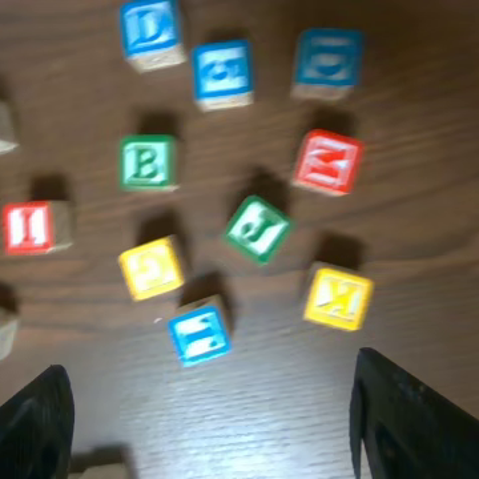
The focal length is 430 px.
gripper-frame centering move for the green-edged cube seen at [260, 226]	1.3 inches to the right, then 1.0 inches down
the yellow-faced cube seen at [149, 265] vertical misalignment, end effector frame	2.0 inches down
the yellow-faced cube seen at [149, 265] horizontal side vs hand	left
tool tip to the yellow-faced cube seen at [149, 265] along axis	6.1 inches
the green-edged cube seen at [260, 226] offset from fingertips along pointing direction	6.1 inches
